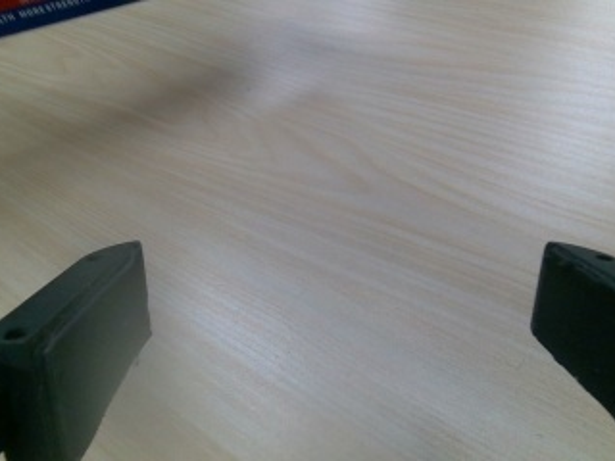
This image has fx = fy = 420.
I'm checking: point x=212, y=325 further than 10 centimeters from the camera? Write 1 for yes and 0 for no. 1
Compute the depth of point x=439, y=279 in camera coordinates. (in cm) 17.9
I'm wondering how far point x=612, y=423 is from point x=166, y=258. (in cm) 18.4
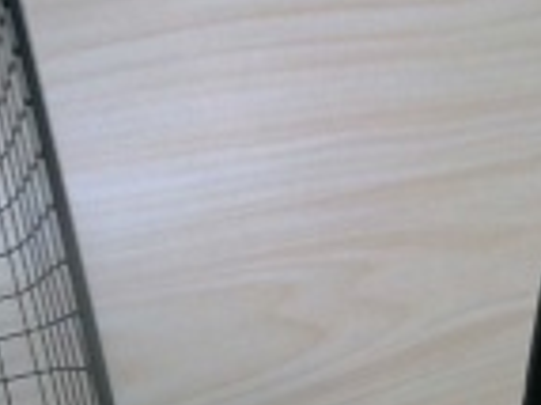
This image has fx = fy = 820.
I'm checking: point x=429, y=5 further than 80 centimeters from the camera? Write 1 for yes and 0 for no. 0
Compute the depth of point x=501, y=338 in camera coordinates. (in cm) 37.0
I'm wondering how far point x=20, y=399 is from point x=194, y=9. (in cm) 17.1
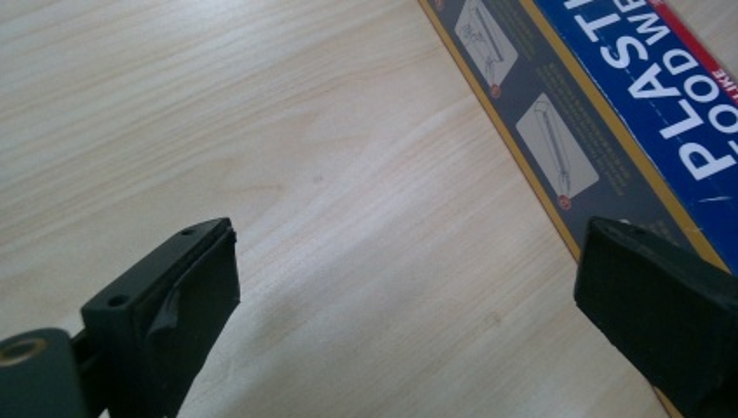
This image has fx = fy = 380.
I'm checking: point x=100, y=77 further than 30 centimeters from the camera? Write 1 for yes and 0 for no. 0
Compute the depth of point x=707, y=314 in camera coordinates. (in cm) 6.1
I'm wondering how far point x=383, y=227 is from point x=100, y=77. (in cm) 13.3
